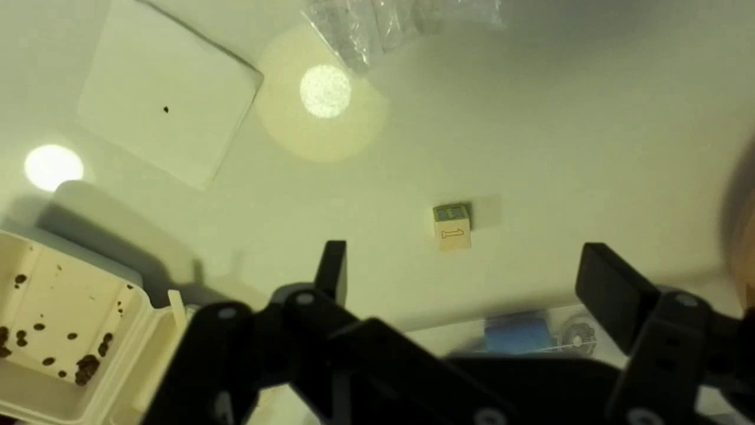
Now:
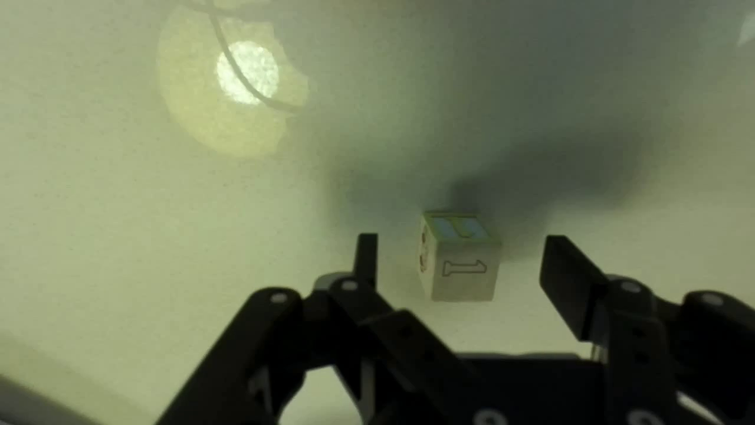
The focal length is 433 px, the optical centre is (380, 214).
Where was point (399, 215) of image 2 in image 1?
[422, 210]
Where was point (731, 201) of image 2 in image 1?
[609, 178]
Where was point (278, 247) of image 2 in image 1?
[365, 233]
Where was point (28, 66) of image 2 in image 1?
[256, 172]
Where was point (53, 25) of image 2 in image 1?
[264, 154]
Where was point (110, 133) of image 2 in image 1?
[288, 193]
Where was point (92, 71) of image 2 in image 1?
[280, 169]
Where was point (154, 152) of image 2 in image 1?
[307, 198]
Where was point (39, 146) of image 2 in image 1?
[261, 202]
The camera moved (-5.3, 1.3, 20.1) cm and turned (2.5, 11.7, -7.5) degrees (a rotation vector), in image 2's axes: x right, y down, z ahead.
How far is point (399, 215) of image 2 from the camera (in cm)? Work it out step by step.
In image 1: (422, 210)
Lens distortion: small
Corrected for the turn = (422, 210) rotated by (-2.5, -11.7, 7.5) degrees = (332, 229)
Disparity in x = 332 − 399 = -67 px
Pixels from centre = 332 − 380 = -48 px
Depth = (focal length × move right − pixels from centre × move ahead) / disparity = (433 × (-5.3) − (-48) × 20.1) / (-67) = (-2294.9 − (-964.8)) / (-67) = -1330.1 / (-67) = 19.9 cm
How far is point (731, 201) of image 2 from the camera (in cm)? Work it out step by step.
In image 1: (609, 178)
Lens distortion: small
Corrected for the turn = (609, 178) rotated by (-2.5, -11.7, 7.5) degrees = (507, 221)
Disparity in x = 507 − 731 = -224 px
Pixels from centre = 507 − 380 = 127 px
Depth = (focal length × move right − pixels from centre × move ahead) / disparity = (433 × (-5.3) − 127 × 20.1) / (-224) = (-2294.9 − 2552.7) / (-224) = -4847.6 / (-224) = 21.6 cm
